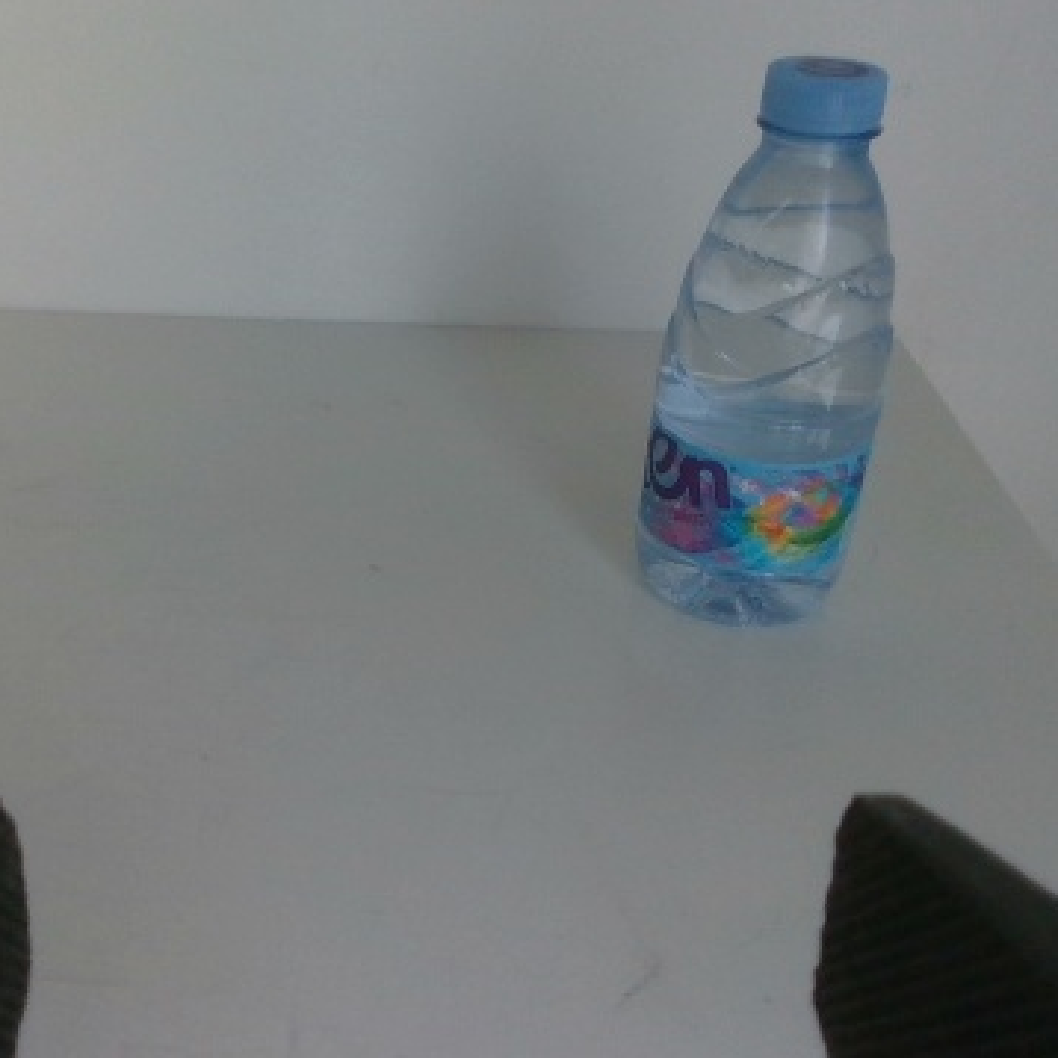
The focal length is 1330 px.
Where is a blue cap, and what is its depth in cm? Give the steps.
Location: (823, 96)
Endpoints: (764, 90), (881, 105)
Size in pixels = sqrt((881 - 764)^2 + (105 - 90)^2) = 118 px
True size ≈ 3.0 cm
Depth = focal length * true size / size in pixels = 1330 * 3.0 / 118 = 33.8 cm
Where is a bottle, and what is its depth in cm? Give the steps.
Location: (778, 344)
Endpoints: (727, 623), (829, 59)
Size in pixels = sqrt((829 - 727)^2 + (623 - 59)^2) = 573 px
True size ≈ 16.9 cm
Depth = focal length * true size / size in pixels = 1330 * 16.9 / 573 = 39.2 cm
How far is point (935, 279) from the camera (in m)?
0.598
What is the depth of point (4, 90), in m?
0.587
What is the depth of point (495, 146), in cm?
58.7
